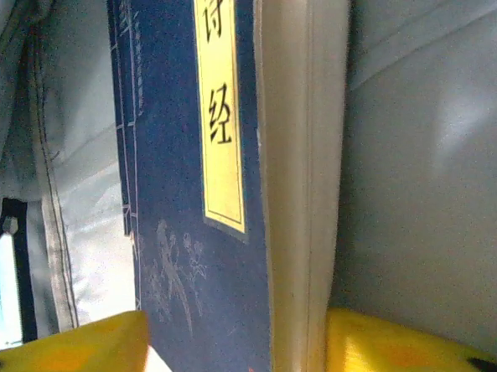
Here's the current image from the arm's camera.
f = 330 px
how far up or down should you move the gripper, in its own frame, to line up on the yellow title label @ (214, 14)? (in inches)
up: 3.1 inches
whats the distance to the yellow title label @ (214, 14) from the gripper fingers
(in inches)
about 3.3 inches
